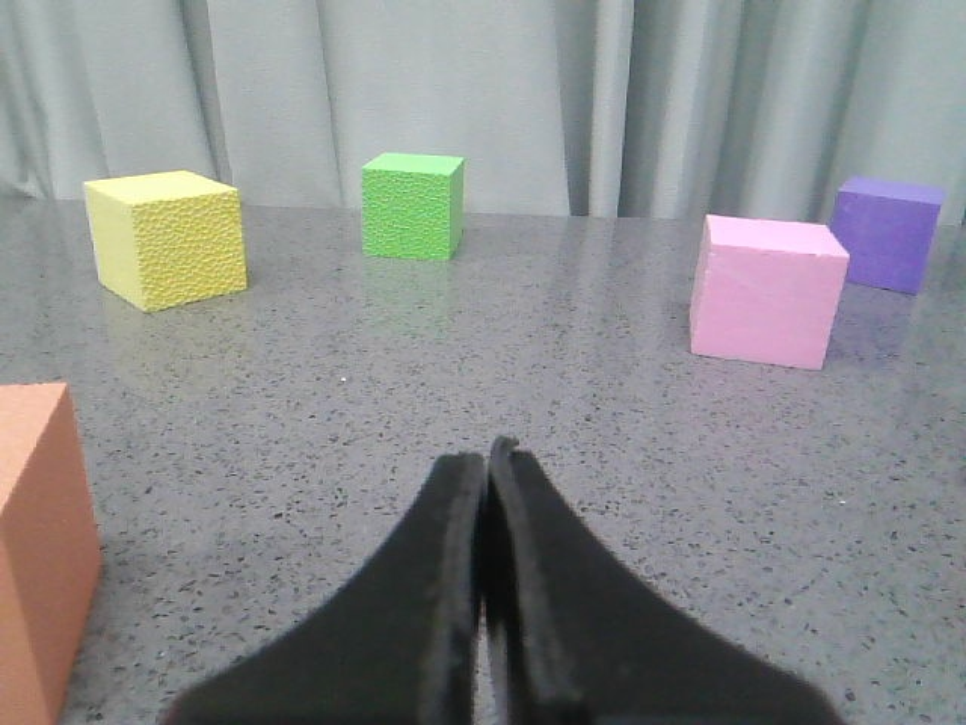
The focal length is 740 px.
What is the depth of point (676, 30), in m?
0.613
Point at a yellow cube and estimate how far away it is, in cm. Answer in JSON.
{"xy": [166, 230], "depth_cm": 39.4}
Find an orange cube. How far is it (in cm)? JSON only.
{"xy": [49, 529], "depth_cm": 17.8}
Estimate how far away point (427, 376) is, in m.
0.344
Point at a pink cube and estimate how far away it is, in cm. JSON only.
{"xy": [770, 278], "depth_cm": 35.7}
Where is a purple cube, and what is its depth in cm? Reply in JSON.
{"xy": [883, 219], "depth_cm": 47.8}
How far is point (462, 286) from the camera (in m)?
0.461
